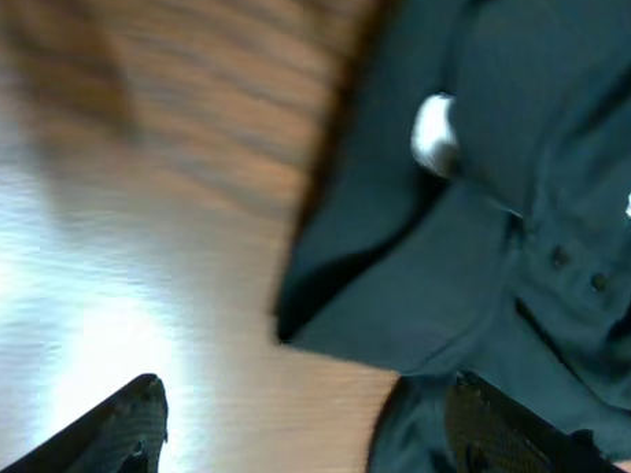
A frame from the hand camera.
<question>Work out how far the shirt near column 550, row 154 is from the camera's viewpoint.</question>
<answer>8.3 in</answer>
<question>For this image, determine the depth of the spot at pixel column 387, row 321.</question>
<answer>7.4 in</answer>
<question>Could you figure out which of the spot at pixel column 209, row 411 and the spot at pixel column 247, row 196 is farther away?</question>
<answer>the spot at pixel column 209, row 411</answer>
<question>From the shirt near column 550, row 154, how far is the spot at pixel column 95, row 110?</question>
<answer>7.6 in</answer>
<question>depth of the spot at pixel column 495, row 365</question>
<answer>9.7 in</answer>
<question>What depth would a depth sensor at the camera report for the spot at pixel column 95, row 110?</question>
<answer>4.9 in</answer>
<question>depth of the spot at pixel column 294, row 85</question>
<answer>5.8 in</answer>
<question>How far away from the viewer does the spot at pixel column 233, row 231 sit?</question>
<answer>6.2 in</answer>
